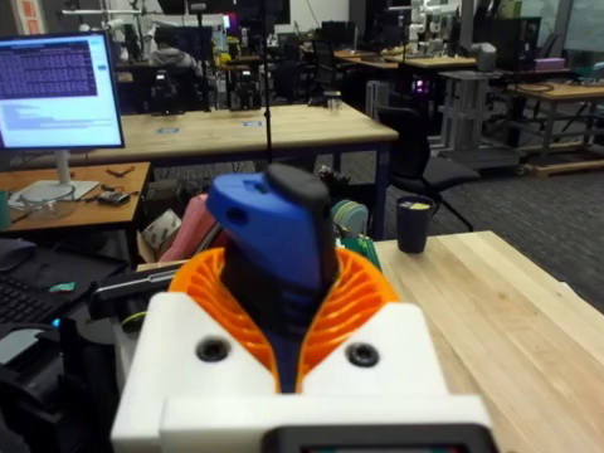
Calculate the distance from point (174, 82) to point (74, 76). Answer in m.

approx 1.669 m

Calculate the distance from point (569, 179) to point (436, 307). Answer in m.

approx 3.503 m

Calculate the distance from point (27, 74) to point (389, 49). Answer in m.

approx 4.964 m

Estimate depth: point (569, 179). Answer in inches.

That's 145.9 in.

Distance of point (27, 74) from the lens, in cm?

Close to 141.8 cm.

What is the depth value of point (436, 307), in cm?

Estimated at 78.1 cm.

